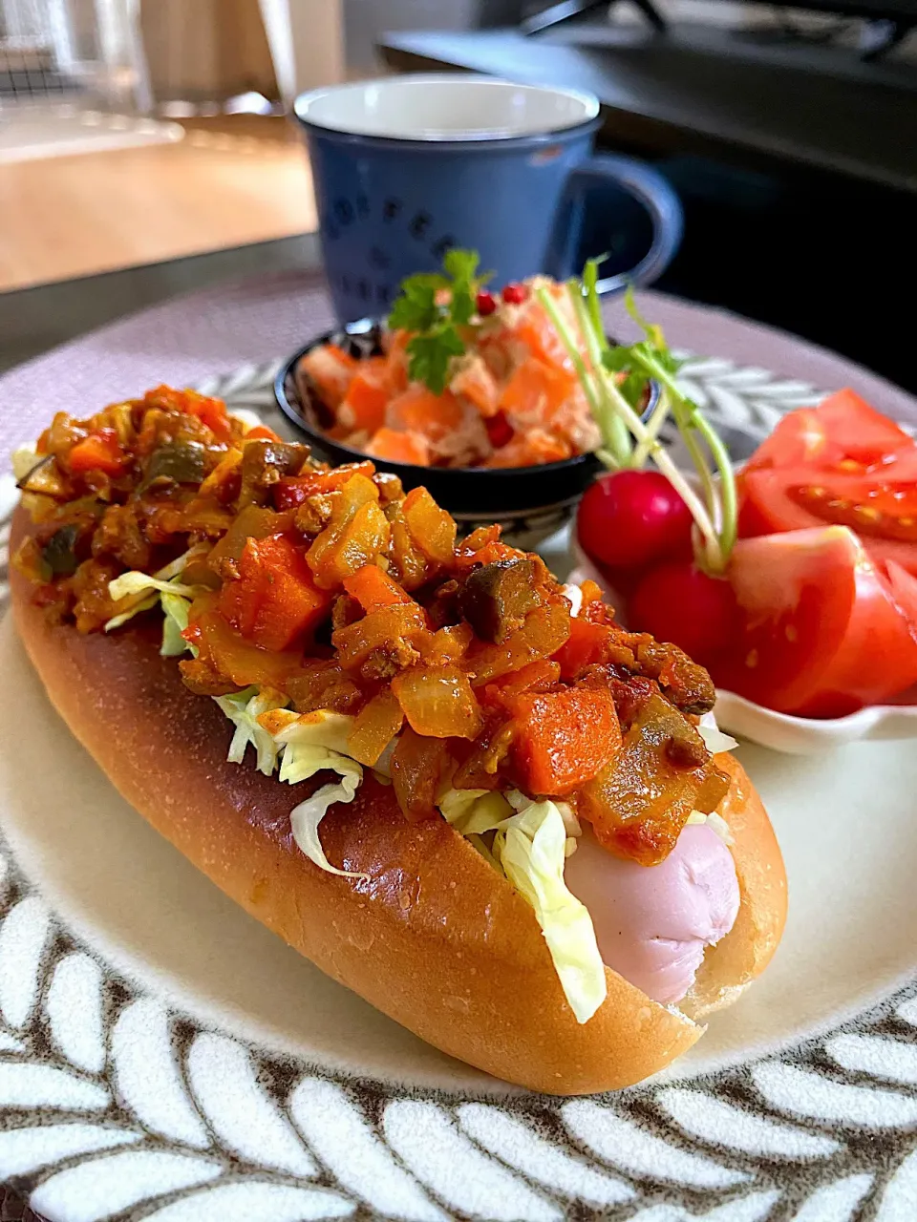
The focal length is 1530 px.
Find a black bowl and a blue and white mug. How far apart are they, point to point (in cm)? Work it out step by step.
Black bowl: pixel (450, 485), depth ≈ 33.6 cm
Blue and white mug: pixel (471, 183), depth ≈ 38.8 cm
Difference in the image plane ≈ 8.1 cm
Depth difference = 38.8 - 33.6 = 5.2 cm
Total distance = √(difference in the image plane² + depth difference²) = √(8.1² + 5.2²) = 9.6 cm
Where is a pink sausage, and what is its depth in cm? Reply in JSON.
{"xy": [658, 908], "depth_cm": 24.5}
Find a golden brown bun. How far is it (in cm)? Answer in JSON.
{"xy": [409, 895], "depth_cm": 25.0}
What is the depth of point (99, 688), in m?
0.295
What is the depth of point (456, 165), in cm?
38.3
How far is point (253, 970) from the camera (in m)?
0.267
